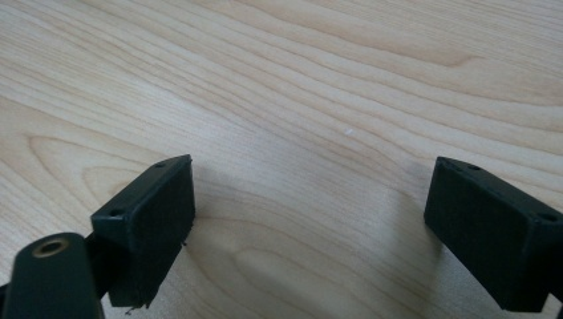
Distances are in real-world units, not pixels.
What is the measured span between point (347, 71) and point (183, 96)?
7.5 centimetres

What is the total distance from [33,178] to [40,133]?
2.1cm

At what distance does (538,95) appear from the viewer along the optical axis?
0.125 m

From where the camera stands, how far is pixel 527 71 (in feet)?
0.432

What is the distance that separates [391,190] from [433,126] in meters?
0.036

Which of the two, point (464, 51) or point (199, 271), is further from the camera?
point (464, 51)

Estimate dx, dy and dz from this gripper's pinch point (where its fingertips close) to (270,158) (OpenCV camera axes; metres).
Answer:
(-0.013, -0.007, 0.000)

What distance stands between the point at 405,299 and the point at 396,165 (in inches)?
1.84

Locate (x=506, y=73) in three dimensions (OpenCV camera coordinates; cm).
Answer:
(10.3, -3.9, 13.1)

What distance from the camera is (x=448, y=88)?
0.418 ft

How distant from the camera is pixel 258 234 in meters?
0.099

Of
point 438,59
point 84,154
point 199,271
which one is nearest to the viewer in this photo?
point 199,271

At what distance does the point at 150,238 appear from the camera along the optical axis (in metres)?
0.066

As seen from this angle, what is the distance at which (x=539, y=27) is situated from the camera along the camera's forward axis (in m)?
0.145

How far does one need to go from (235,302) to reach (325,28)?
13.0 centimetres

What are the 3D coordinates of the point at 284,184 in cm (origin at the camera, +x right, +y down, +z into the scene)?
(0.1, 0.9, 10.7)

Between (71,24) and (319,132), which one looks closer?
(319,132)

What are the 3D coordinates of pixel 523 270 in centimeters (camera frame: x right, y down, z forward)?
(5.0, 2.3, 5.9)

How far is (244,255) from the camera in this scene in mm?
96

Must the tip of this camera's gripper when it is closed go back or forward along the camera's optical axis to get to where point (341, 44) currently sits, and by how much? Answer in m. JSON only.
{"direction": "forward", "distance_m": 0.028}

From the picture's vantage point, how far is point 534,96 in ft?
0.410

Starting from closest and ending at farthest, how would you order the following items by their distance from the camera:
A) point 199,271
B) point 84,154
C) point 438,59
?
point 199,271
point 84,154
point 438,59

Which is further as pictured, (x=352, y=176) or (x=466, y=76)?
(x=466, y=76)

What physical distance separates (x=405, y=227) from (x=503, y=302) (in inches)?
1.50

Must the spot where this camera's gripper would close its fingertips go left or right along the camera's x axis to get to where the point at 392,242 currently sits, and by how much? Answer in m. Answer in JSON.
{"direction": "right", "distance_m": 0.029}

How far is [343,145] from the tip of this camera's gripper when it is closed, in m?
0.020

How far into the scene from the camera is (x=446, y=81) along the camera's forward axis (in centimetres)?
12.9
